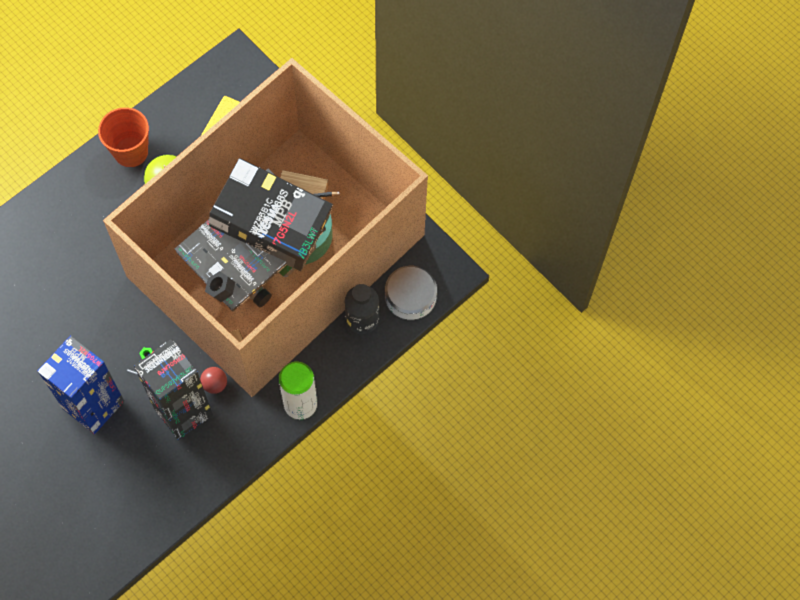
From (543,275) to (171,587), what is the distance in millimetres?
1036

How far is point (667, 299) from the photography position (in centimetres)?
319.7

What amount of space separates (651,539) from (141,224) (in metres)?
1.304

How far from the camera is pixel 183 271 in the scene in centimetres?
242.3

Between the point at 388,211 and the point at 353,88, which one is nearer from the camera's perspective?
the point at 388,211

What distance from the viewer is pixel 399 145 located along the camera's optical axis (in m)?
3.332

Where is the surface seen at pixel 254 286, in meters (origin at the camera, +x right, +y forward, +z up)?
(-0.225, 2.257, 0.021)

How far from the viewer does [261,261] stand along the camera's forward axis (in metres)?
2.268

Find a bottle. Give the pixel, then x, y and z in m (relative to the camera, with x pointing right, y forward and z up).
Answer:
(362, 309), at (-0.059, 2.308, -0.015)

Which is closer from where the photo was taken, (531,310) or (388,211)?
(388,211)

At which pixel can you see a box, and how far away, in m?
[174,389], 2.132 m

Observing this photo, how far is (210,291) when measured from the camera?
2226 mm

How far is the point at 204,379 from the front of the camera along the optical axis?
91.19 inches

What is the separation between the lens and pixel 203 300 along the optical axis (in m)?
2.404

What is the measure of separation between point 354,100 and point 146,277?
1.203 meters

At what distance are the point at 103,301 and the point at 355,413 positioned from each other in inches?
32.53

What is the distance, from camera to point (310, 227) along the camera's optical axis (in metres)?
2.234

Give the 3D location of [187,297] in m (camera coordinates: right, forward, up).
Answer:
(-0.316, 2.172, 0.004)

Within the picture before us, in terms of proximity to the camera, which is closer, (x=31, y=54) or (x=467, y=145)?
(x=467, y=145)
